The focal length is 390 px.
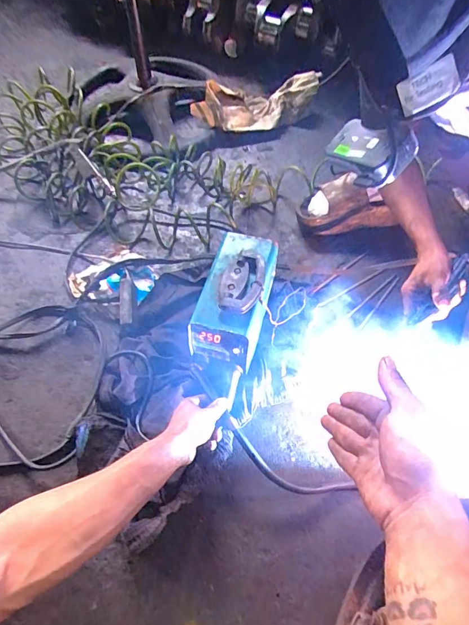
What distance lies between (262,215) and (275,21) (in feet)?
2.136

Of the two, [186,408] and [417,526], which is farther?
[186,408]

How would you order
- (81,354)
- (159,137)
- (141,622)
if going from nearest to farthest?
(141,622), (81,354), (159,137)

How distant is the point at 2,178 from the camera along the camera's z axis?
3.274 feet

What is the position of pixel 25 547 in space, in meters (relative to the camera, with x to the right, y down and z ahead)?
(-0.192, 0.216, 0.341)

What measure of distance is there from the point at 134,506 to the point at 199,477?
0.625 ft

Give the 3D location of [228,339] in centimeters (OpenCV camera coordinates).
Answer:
(-0.9, 4.6, 63.4)

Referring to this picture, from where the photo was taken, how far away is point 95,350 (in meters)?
0.756

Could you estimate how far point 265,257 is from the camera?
68.1cm

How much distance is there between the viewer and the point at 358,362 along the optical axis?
74.7 centimetres

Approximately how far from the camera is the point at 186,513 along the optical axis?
57.8 centimetres

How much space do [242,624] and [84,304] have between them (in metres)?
0.623

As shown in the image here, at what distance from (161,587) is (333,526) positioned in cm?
27.0

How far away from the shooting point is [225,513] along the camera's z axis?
1.902ft

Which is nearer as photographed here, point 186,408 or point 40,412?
point 186,408

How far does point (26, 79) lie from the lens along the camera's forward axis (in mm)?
1292

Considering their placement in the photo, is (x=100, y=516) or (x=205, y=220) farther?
(x=205, y=220)

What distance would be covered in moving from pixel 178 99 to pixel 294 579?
1.196m

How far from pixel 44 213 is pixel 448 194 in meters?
1.016

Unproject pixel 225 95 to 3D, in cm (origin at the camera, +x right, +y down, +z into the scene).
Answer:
(-2.3, -58.8, 110.9)

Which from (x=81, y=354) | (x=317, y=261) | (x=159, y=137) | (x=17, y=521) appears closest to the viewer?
(x=17, y=521)

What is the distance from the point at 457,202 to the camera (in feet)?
3.320

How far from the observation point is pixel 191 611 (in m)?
0.518
